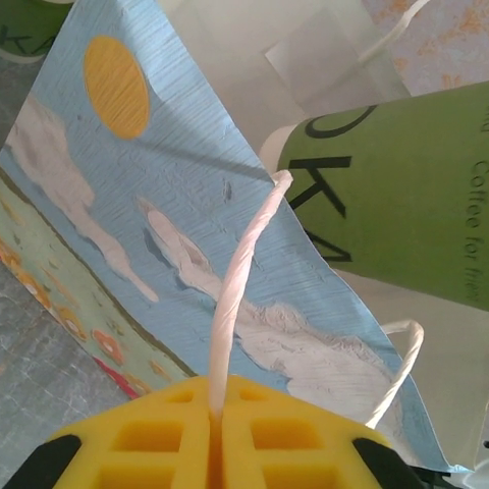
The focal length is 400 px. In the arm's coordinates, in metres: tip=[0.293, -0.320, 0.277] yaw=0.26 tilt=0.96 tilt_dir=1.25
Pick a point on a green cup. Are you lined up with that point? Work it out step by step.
Green cup: pixel (419, 199)
Spot straight below the gripper: (0, 377)
Offset right in the image ≈ 0.059 m
Offset up in the image ≈ 0.056 m
Image right, in the arm's axes = (cos(yaw), sin(yaw)) = (cos(0.26), sin(0.26)) = (0.966, 0.257)
Image up, in the arm's axes = (-sin(yaw), cos(yaw)) = (-0.257, 0.966)
Move = offset right × image right + offset up × image up = 0.059 × (0.966, 0.257) + 0.056 × (-0.257, 0.966) = (0.043, 0.069) m
New position = tip + move = (0.293, -0.320) + (0.043, 0.069) = (0.336, -0.251) m
Distance to move = √(0.043² + 0.069²) = 0.081 m
Lined up (within 0.02 m)? 0.081 ≥ 0.02, so no
